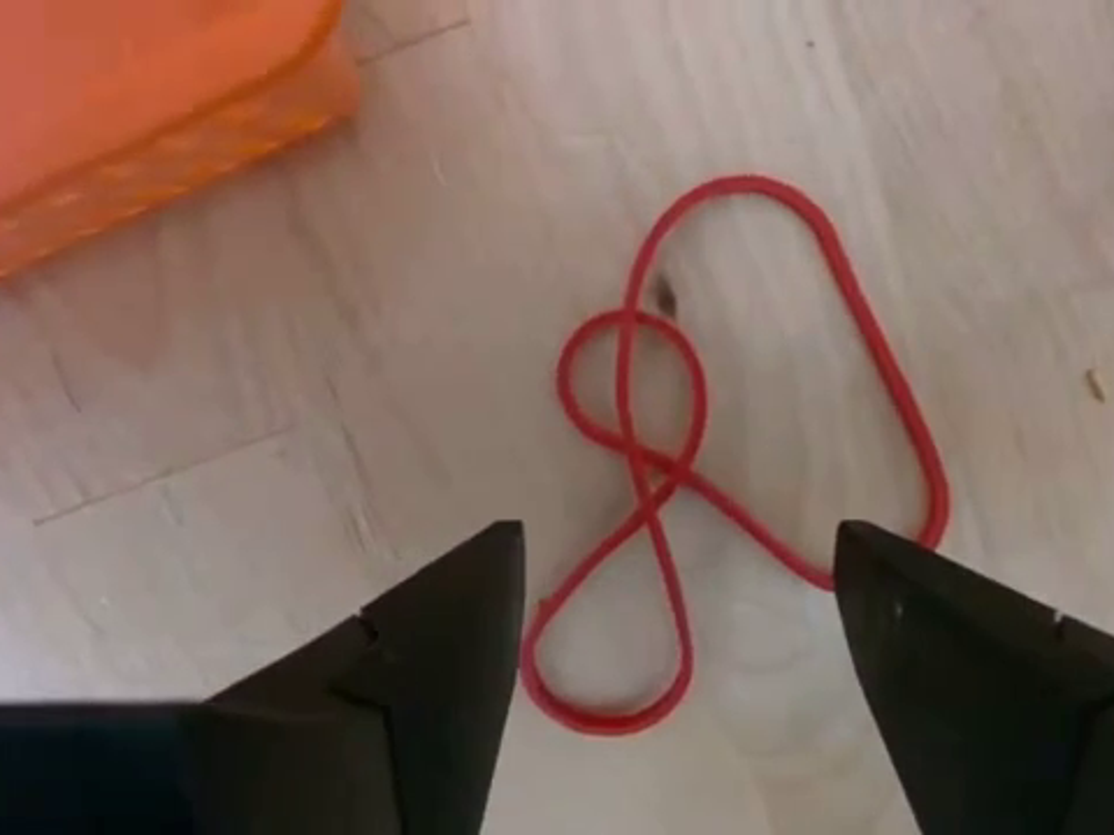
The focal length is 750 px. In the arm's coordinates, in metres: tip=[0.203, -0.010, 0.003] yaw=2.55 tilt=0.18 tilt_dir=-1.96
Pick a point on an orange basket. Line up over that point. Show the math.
Orange basket: at (179, 93)
Where the gripper would land: (674, 526)
Error right in the image: about -0.067 m
Error up in the image: about 0.062 m
Image right, in the arm's axes = (cos(yaw), sin(yaw)) = (cos(2.55), sin(2.55)) = (-0.830, 0.558)
Image up, in the arm's axes = (-sin(yaw), cos(yaw)) = (-0.558, -0.830)
Move = error right * image right + error up * image up = -0.067 * (-0.830, 0.558) + 0.062 * (-0.558, -0.830) = (0.021, -0.089) m
Target = tip + move = (0.203, -0.010) + (0.021, -0.089) = (0.224, -0.099) m
Length of the move = sqrt(0.021^2 + (-0.089)^2) = 0.091 m
Lined up before moving (within 0.02 m)? 0.091 >= 0.02, so no
